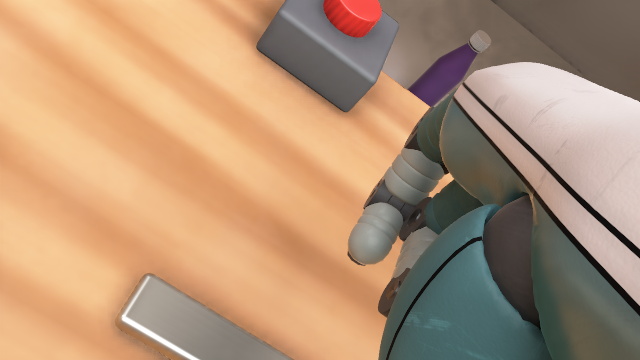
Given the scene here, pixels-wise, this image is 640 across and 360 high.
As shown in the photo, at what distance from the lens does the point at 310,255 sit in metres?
0.257

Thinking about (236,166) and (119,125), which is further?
(236,166)

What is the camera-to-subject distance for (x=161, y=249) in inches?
8.75

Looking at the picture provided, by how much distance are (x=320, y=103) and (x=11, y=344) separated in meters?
0.185

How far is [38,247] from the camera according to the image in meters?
0.199

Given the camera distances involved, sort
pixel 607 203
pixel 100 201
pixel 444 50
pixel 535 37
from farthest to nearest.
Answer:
pixel 535 37 > pixel 444 50 > pixel 100 201 > pixel 607 203

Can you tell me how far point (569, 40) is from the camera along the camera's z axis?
134.1 cm

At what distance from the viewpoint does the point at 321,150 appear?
0.293 metres

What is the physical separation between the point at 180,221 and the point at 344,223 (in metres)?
0.080

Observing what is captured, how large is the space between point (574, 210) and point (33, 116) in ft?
0.675

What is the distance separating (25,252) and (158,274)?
45 millimetres

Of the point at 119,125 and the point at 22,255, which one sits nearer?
the point at 22,255

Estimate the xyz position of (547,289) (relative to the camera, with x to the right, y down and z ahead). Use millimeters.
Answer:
(29, 14, 75)

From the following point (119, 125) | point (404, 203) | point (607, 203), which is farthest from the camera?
point (119, 125)

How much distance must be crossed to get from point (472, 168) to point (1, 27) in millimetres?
206

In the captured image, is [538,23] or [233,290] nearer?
[233,290]

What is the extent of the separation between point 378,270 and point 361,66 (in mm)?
101

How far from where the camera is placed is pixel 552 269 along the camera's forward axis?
7.3 centimetres

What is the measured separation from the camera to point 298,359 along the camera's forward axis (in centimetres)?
22.9

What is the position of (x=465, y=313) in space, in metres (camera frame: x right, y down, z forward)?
(0.022, 0.020, 0.087)

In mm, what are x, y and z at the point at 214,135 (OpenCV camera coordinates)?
(-47, -20, 263)

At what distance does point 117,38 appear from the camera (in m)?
0.262

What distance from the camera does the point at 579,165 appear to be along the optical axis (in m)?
0.079
